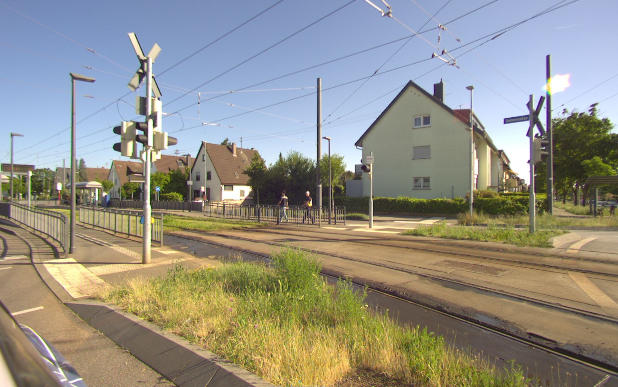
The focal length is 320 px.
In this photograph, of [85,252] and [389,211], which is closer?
[85,252]

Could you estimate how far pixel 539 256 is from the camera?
7.67m

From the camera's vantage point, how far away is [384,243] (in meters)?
10.1

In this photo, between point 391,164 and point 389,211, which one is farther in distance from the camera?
point 391,164

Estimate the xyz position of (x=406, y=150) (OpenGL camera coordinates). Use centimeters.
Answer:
(954, 378, -3007)

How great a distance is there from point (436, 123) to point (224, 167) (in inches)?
1302

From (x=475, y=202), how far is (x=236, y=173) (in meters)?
37.8

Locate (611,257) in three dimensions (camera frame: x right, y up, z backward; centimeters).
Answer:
(711, -145, -743)

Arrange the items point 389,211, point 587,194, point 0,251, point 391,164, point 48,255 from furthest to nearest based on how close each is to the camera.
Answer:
1. point 587,194
2. point 391,164
3. point 389,211
4. point 0,251
5. point 48,255

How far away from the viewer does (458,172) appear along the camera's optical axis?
2741 centimetres

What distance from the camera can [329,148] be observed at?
17361mm

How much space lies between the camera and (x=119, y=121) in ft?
22.4

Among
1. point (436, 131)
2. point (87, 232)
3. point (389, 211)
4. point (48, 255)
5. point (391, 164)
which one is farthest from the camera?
point (391, 164)

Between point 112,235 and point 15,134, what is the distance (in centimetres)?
1155

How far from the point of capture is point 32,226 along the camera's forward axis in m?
13.3

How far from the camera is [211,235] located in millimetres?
12291

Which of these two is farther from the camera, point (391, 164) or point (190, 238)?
point (391, 164)

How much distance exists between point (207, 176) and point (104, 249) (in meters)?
42.8

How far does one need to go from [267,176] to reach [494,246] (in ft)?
75.7

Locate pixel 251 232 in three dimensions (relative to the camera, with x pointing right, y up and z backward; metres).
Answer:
(-2.26, -1.68, -13.74)

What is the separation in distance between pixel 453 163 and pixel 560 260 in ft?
71.7

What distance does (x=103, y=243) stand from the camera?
10177 mm

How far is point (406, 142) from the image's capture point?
98.6 feet
